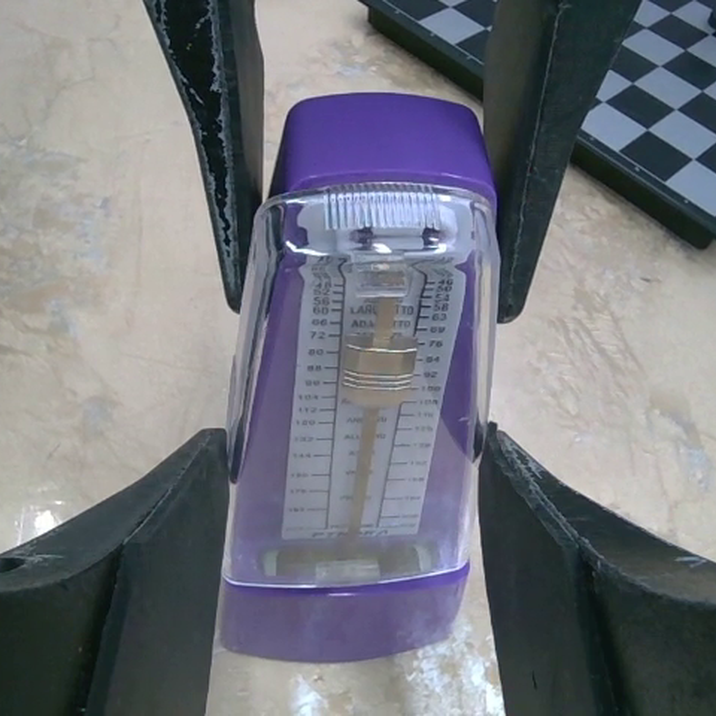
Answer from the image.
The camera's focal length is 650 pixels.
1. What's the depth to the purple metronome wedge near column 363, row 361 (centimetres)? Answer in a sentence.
From the viewpoint of this photo, the purple metronome wedge near column 363, row 361 is 12.3 cm away.
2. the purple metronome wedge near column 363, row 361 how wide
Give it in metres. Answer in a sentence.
Measured across, the purple metronome wedge near column 363, row 361 comes to 0.052 m.
